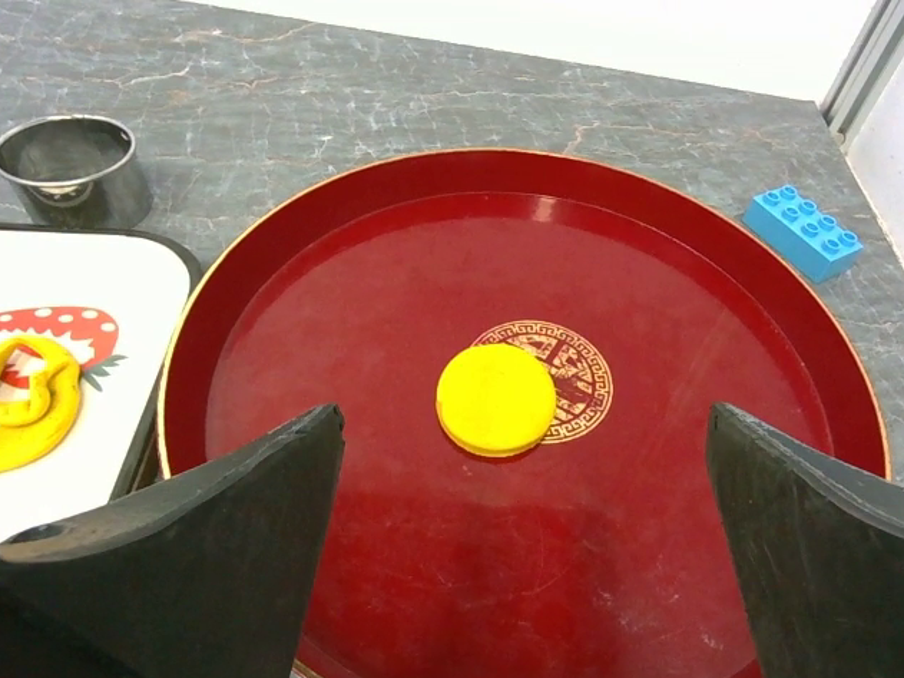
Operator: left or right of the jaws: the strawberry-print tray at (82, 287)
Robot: left
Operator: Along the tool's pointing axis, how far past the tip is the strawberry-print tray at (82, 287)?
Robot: 117 mm
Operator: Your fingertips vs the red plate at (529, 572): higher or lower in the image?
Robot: higher
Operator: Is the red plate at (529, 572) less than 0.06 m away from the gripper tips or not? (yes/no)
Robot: no
